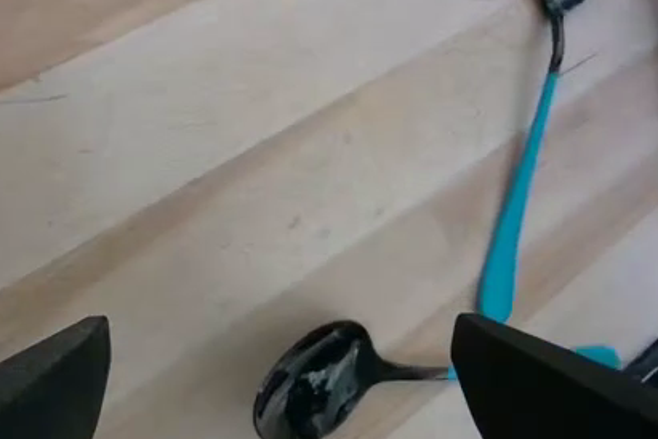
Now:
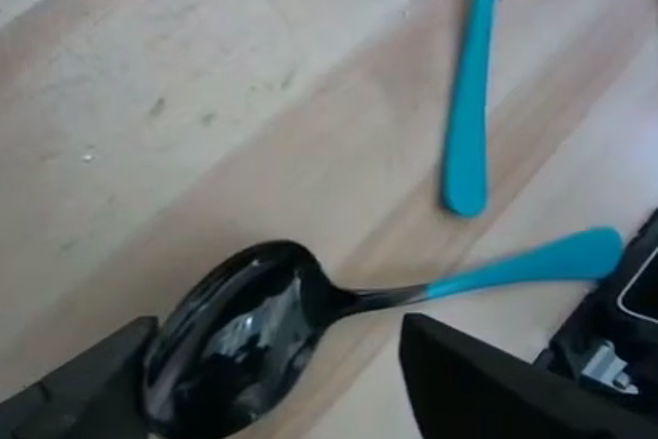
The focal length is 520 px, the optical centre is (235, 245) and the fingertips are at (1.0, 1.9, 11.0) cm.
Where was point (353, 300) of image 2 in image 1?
[390, 370]
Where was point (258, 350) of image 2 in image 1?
[325, 391]
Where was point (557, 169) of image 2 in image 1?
[572, 294]
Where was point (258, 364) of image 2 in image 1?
[324, 401]
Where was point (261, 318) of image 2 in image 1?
[330, 370]
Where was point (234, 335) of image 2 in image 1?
[313, 377]
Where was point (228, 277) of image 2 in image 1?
[318, 340]
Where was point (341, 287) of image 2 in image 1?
[385, 360]
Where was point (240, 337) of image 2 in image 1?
[317, 379]
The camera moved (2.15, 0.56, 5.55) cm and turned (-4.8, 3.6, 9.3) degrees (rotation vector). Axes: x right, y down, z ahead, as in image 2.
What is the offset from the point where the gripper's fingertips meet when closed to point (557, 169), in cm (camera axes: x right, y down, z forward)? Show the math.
In image 1: (572, 294)
Lens distortion: small
Corrected for the turn = (572, 294) rotated by (4.8, -3.6, -9.3) degrees = (527, 199)
Parallax in x = 527 − 557 = -30 px
Pixels from centre = 527 − 235 = 292 px
Depth = (focal length × move right − pixels from centre × move ahead) ÷ parallax = (520 × 2.15 − 292 × 5.55) ÷ (-30) = (1118 − 1620.6) ÷ (-30) = -502.6 ÷ (-30) = 16.8 cm
Right of the camera ≈ 10.6 cm
Down from the camera ≈ -2.5 cm
Offset = (right, down, depth) − fingertips = (10.6, -2.5, 16.8) − (1.0, 1.9, 11.0) = (9.6, -4.4, 5.8) cm
Would the fingertips close on that exact spot? no
